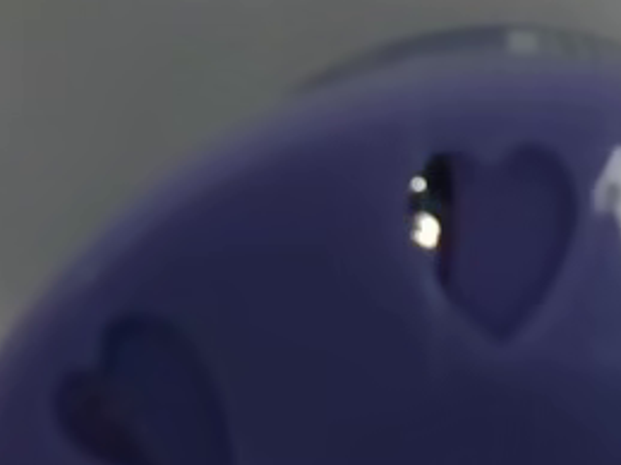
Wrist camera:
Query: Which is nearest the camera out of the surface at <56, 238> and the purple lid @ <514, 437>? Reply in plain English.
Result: For the surface at <56, 238> versus the purple lid @ <514, 437>, closer to the camera is the purple lid @ <514, 437>.
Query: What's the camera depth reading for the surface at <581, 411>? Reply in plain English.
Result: The distance from the camera to the surface at <581, 411> comes out to 8 centimetres.
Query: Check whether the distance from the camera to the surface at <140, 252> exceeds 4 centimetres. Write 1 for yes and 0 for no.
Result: 1
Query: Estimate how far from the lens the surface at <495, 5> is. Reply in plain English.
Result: The surface at <495, 5> has a depth from the camera of 14 centimetres.
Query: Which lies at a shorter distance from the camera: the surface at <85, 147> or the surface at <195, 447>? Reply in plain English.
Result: In the comparison between the surface at <85, 147> and the surface at <195, 447>, the closer to the camera is the surface at <195, 447>.
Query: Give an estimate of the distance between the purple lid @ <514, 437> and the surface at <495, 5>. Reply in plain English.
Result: From the purple lid @ <514, 437> to the surface at <495, 5> it is 7 centimetres.
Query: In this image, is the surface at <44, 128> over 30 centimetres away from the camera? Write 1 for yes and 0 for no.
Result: 0
